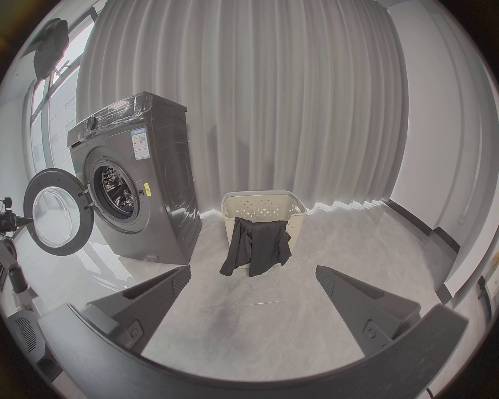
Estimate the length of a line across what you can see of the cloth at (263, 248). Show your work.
Real size ≈ 25.9 cm
Edges: (229, 246), (290, 250)
Size in the image = sqrt((290 - 229)^2 + (250 - 246)^2) = 61 px
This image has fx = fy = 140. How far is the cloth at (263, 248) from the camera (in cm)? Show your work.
Distance = focal length * real size / size in the image = 140 * 25.9 / 61 = 59.4 cm
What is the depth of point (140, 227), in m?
0.547
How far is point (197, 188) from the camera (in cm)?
103.5
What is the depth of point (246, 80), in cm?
72.8
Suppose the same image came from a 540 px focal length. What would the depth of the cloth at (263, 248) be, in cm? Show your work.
Distance = focal length * real size / size in the image = 540 * 25.9 / 61 = 229.3 cm
